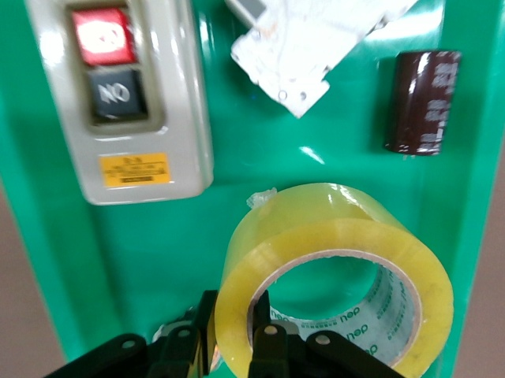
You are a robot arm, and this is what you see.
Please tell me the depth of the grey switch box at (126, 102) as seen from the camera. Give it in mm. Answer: Approximately 124 millimeters.
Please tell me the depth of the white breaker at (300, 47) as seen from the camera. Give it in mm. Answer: Approximately 134 millimeters.
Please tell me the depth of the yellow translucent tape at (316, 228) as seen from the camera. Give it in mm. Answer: Approximately 124 millimeters.
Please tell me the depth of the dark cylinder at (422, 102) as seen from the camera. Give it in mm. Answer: Approximately 151 millimeters.
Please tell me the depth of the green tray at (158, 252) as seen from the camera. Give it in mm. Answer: Approximately 207 millimeters.
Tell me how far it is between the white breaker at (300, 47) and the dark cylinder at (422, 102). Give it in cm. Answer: ~6.8 centimeters
